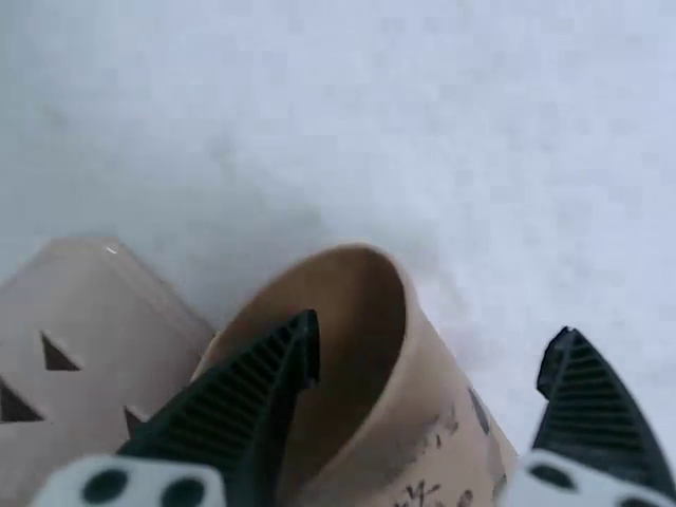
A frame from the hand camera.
Question: Please tell me the depth of the spot at (417,39) as seen from the camera. (in m)
Answer: It's roughly 0.139m from the lens.

Question: Does the gap between the lens and the spot at (457,180) exceed 0.07m? Answer yes or no.
Answer: Yes

Question: Find the distance between the spot at (275,61) and the spot at (456,83). (in m)
Answer: Around 0.055m, point to point.

Question: Distance of the spot at (307,236) from the lens (m)?
Answer: The camera is 0.173m from the spot at (307,236).

